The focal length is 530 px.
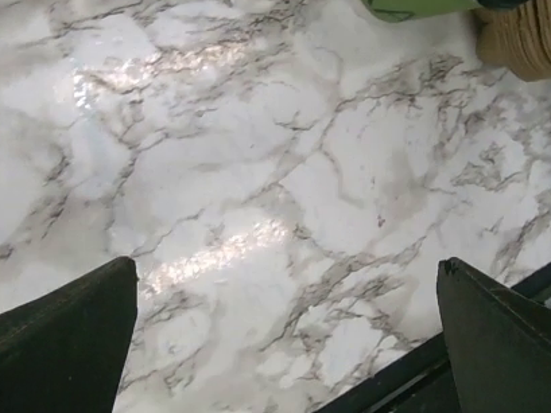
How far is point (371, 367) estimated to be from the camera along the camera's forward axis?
38.8 cm

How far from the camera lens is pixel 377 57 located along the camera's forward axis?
37.6 centimetres

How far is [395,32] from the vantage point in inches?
15.08

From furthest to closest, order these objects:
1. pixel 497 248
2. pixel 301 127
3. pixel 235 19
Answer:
pixel 497 248
pixel 301 127
pixel 235 19

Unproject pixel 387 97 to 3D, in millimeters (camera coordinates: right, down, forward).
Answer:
(82, -80, 382)

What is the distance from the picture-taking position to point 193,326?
1.038 ft

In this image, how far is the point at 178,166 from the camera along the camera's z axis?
30.7cm

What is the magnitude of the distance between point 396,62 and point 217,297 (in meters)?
0.21

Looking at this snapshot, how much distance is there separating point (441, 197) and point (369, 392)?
0.16 metres

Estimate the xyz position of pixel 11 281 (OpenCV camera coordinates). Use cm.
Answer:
(-13.0, 3.7, 26.8)

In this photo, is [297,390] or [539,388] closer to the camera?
[539,388]

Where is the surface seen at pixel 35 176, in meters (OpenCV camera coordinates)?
(-0.120, -0.015, 0.271)

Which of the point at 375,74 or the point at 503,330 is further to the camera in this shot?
the point at 375,74

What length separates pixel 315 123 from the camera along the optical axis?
353mm

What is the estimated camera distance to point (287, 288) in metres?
0.35

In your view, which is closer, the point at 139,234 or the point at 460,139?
the point at 139,234

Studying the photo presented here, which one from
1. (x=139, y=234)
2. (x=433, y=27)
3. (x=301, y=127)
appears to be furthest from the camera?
(x=433, y=27)

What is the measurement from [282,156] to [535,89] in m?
0.28

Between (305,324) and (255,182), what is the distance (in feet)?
0.34

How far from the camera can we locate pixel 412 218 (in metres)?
0.40

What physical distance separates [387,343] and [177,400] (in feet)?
0.54

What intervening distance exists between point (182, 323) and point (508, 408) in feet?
0.79

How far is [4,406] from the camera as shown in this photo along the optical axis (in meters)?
0.09
